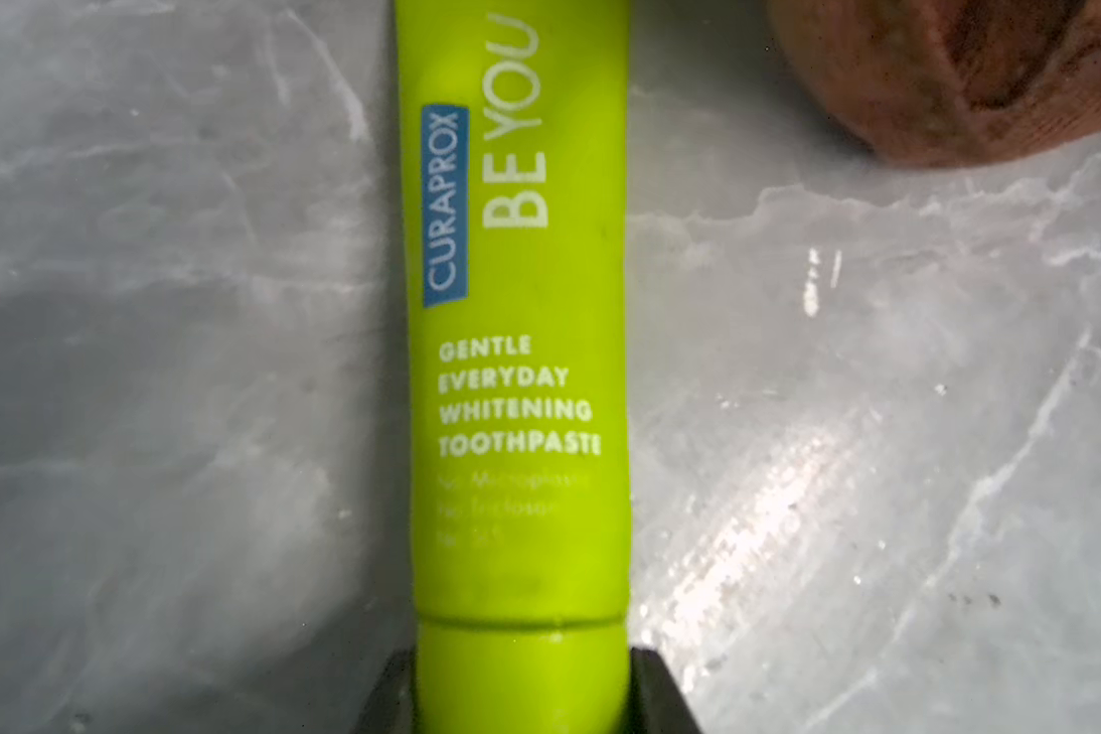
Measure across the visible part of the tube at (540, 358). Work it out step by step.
Physical size ~ 3.1 cm
Endpoints: (409, 361), (625, 357)
Size in the image = sqrt((625 - 409)**2 + (361 - 357)**2) = 216 px
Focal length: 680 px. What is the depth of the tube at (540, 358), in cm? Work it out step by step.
Depth = focal length * physical size / size in the image = 680 * 3.1 / 216 = 9.8 cm
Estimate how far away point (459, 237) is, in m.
0.097
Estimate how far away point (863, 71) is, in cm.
10.8
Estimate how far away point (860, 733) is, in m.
0.113
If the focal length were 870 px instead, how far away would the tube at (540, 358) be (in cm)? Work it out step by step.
Depth = focal length * physical size / size in the image = 870 * 3.1 / 216 = 12.5 cm
